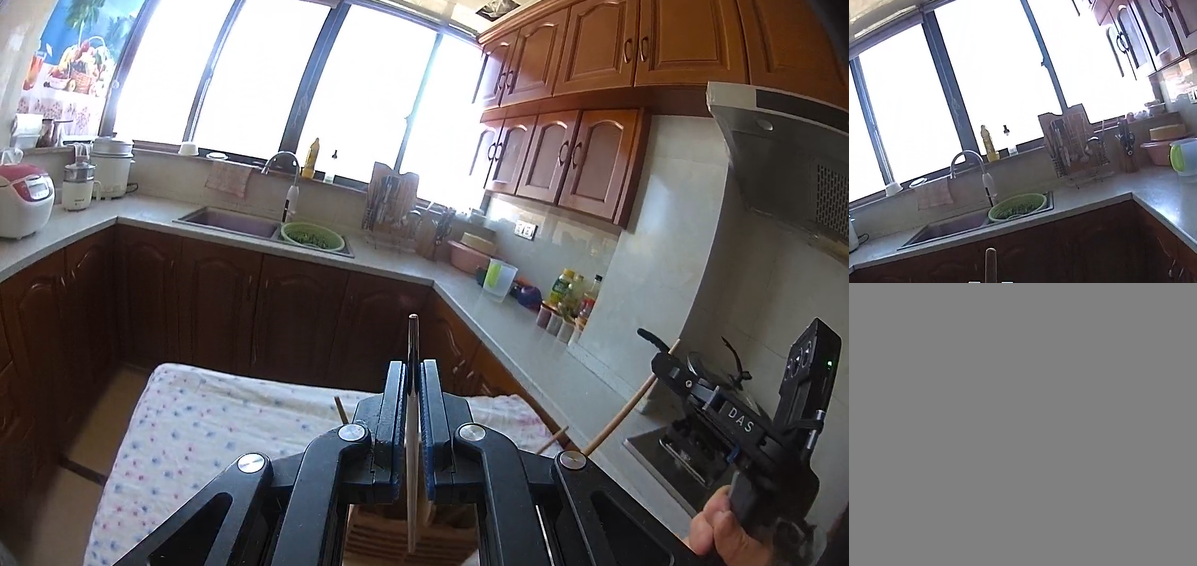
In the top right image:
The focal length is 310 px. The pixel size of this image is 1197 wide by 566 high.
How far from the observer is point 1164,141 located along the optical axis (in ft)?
4.86

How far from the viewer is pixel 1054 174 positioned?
1.80 m

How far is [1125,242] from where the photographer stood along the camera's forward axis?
123.9 centimetres

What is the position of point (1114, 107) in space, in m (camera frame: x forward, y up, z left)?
(1.953, 0.236, -0.591)

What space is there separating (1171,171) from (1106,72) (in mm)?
833

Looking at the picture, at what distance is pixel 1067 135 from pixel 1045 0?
1033 mm

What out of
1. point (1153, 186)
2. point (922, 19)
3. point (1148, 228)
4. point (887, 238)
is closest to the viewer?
point (1148, 228)

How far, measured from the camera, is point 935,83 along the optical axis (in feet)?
6.78

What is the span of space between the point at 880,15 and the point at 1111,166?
1872mm

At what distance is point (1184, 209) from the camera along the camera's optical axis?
2.788 feet

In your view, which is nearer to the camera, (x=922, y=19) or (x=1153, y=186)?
(x=1153, y=186)

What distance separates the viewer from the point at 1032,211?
142.4cm

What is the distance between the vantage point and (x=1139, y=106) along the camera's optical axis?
1874 millimetres

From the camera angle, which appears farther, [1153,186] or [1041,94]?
[1041,94]

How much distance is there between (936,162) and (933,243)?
82.3 centimetres

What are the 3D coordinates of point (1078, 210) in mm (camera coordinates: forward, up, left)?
(1261, -282, -234)

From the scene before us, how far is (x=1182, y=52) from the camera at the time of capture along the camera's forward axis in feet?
3.14

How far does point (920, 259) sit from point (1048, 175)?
33.90 inches

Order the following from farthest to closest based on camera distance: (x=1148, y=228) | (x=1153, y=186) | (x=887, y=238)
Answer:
(x=887, y=238)
(x=1153, y=186)
(x=1148, y=228)

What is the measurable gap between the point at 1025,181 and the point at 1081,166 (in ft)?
1.20

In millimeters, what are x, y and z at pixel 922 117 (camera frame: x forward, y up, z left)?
(2078, 186, 684)

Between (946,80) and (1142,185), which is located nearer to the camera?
(1142,185)

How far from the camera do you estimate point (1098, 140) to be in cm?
159.0
